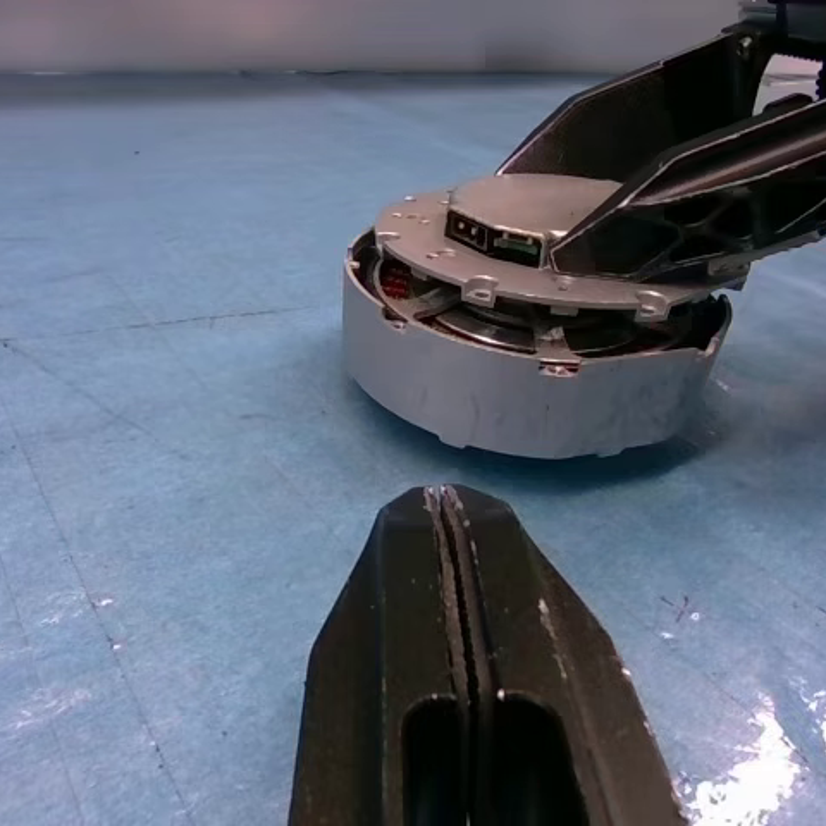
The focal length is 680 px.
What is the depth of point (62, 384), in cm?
16.8
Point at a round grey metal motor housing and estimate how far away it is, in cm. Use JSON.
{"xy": [506, 357], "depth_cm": 13.2}
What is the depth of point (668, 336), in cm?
14.1
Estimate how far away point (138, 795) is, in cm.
9.0
